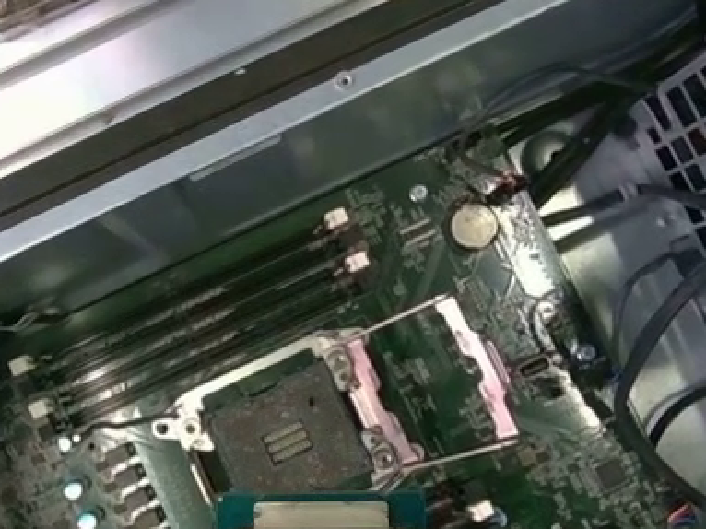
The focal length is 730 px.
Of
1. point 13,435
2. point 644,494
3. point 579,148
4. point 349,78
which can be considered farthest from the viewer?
point 579,148

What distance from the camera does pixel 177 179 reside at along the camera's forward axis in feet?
0.574

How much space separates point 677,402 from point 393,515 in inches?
8.57

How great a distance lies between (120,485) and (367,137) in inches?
6.93

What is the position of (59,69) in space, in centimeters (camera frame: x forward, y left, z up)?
(34.9, 14.3, 9.6)

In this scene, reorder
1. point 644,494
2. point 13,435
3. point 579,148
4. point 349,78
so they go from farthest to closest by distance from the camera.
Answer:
1. point 579,148
2. point 644,494
3. point 13,435
4. point 349,78

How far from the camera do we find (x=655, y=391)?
342 mm

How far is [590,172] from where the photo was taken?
1.171 feet

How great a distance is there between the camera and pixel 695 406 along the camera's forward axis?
34.2 centimetres

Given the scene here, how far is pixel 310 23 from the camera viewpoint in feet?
1.177

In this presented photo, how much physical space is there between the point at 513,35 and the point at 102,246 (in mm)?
151

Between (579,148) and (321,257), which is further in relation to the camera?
(579,148)

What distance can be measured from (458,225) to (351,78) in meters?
0.155

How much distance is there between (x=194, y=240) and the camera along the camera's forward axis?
0.299 metres

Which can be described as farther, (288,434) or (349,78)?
(288,434)

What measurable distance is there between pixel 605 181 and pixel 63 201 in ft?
0.867

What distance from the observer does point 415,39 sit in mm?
183

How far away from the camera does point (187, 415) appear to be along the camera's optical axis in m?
0.308

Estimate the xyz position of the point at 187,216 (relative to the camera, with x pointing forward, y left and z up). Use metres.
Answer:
(0.258, 0.059, 0.017)

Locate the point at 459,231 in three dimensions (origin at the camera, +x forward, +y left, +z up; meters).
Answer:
(0.326, -0.046, 0.014)

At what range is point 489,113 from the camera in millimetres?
331

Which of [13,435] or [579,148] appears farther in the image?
[579,148]

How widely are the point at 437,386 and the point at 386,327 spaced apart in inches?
1.34
